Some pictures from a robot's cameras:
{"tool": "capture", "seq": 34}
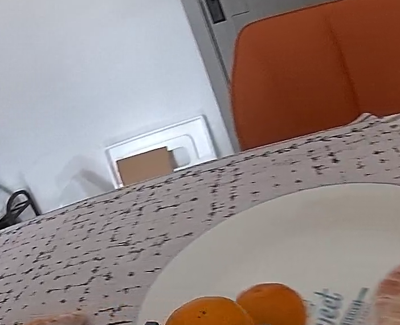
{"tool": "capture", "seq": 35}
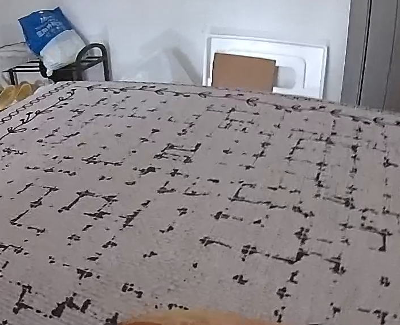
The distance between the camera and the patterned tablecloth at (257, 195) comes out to 23 cm.
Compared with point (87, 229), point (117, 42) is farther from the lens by 158 cm.
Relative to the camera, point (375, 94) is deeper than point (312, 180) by 115 cm.
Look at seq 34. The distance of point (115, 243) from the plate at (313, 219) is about 20 cm.
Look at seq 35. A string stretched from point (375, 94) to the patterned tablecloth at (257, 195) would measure 133 cm.
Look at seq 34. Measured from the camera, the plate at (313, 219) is 28 cm away.
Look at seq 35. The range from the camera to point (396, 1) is 125 cm.
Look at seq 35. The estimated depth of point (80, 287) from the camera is 17 cm.
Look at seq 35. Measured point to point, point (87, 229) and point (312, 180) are 13 cm apart.
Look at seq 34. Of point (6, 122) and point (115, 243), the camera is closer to point (115, 243).
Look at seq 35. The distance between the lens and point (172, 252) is 19 cm.
